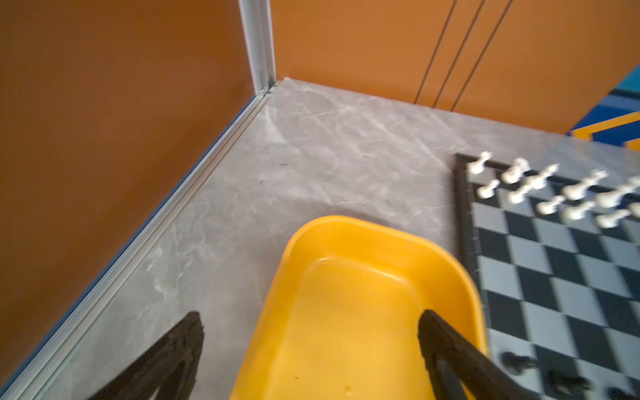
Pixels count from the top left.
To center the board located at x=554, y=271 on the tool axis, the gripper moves 264 mm right and 89 mm down.
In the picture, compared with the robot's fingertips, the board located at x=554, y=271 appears higher.
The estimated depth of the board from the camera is 242 mm.
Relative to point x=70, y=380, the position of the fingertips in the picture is higher.
